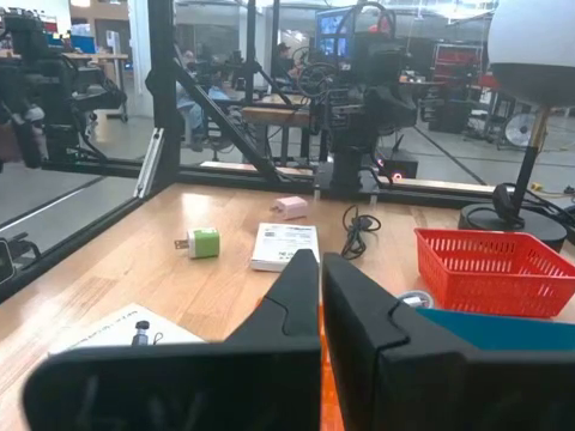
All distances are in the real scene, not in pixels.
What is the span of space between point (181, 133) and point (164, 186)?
0.11 m

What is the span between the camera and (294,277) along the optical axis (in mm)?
86

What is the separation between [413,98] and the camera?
21.89 inches

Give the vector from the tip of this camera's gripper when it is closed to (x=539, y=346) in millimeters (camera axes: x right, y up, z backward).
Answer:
(188, -86, -195)

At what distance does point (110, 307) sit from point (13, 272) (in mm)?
115

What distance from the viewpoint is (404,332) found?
64mm

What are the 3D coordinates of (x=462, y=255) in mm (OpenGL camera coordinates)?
(223, -51, -491)

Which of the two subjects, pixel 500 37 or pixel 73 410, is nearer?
pixel 73 410

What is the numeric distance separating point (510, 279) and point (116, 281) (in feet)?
1.38

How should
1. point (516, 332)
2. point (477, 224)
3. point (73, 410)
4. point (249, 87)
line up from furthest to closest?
point (249, 87) > point (477, 224) > point (516, 332) > point (73, 410)

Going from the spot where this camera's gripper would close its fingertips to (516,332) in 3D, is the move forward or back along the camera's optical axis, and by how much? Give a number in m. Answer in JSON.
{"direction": "forward", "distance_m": 0.194}

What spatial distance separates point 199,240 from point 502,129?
5.00 meters

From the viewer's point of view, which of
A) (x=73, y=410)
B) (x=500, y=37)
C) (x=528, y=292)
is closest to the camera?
(x=73, y=410)

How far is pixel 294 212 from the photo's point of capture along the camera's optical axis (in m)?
0.64

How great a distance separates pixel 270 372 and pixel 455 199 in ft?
2.52

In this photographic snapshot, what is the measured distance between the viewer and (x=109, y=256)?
0.49 metres

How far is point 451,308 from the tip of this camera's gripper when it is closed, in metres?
0.35

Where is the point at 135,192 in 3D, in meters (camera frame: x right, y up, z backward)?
(-0.275, 0.042, -0.706)

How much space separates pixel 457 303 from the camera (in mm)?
405

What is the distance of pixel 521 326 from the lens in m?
0.30

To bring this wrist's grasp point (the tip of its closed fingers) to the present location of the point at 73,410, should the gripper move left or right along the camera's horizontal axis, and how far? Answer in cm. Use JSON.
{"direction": "left", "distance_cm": 3.2}

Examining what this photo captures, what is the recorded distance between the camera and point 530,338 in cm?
30.3

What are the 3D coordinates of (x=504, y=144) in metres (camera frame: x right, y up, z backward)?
(2.647, 0.868, -4.680)

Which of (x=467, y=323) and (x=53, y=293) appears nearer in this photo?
(x=467, y=323)

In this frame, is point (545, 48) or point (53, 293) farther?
point (545, 48)

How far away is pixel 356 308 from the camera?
0.07 m

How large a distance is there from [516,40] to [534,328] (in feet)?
1.29
